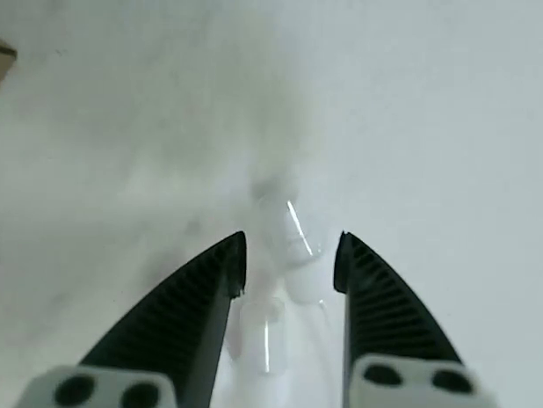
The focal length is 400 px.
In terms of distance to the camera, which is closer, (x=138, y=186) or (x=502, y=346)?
(x=138, y=186)

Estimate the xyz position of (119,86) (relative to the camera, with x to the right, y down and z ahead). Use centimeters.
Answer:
(-5.3, -4.1, 14.0)

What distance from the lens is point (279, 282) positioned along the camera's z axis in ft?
0.55

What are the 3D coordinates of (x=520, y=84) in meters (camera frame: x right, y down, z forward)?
(0.113, -0.054, 0.179)

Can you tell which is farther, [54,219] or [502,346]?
[502,346]

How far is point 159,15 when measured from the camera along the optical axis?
0.453 ft

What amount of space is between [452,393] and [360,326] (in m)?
0.02

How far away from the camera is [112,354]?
86mm

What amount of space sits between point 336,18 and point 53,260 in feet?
0.46

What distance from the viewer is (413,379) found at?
3.00 inches

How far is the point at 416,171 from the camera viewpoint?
0.18m

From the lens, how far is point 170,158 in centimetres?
14.9

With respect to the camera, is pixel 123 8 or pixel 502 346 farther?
pixel 502 346

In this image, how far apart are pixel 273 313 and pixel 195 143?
0.08m

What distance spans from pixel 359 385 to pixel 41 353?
132mm

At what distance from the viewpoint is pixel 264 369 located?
172mm

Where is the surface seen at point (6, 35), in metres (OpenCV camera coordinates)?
(-0.084, -0.054, 0.128)

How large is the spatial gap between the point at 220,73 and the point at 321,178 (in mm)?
57

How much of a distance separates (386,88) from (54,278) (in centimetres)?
14.9

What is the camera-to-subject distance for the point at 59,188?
14.2 cm

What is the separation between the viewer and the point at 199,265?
4.65 inches
